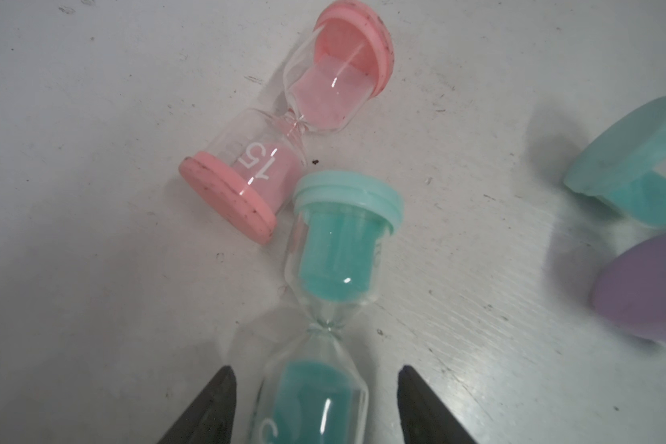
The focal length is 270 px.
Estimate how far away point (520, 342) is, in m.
0.12
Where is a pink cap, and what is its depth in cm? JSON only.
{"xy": [347, 10], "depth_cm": 12.1}
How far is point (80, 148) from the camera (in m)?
0.14
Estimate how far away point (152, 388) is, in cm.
10.9
